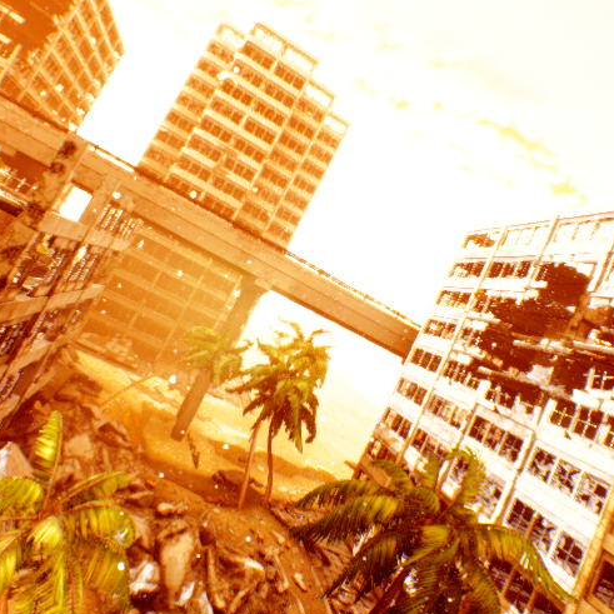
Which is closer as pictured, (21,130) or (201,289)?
(21,130)

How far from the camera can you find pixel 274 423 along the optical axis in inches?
1332

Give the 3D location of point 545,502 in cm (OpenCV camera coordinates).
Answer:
(1220, 985, 2208)

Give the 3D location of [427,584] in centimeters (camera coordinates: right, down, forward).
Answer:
(326, 754, 1193)

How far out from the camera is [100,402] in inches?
1265

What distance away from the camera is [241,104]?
169 feet

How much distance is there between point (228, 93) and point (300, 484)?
52391 mm

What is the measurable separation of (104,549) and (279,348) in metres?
36.4

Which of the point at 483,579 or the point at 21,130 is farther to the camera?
the point at 21,130

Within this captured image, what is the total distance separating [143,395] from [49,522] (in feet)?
116

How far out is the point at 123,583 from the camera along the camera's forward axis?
37.9 feet

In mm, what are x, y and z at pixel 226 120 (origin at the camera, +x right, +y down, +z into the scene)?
(-10874, -25256, 51345)

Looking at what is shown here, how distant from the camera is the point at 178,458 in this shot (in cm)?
3725

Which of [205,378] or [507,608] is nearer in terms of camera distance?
[507,608]

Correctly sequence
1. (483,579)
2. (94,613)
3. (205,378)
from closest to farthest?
1. (483,579)
2. (94,613)
3. (205,378)

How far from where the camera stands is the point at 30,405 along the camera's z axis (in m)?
24.7

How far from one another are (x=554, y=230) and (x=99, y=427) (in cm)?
3503

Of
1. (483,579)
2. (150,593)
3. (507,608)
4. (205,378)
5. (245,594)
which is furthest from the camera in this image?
(205,378)

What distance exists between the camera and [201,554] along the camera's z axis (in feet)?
68.6

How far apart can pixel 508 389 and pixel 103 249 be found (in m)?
39.0

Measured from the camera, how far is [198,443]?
4164 cm

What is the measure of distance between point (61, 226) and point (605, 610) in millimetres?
26111

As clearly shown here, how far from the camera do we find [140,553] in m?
19.7
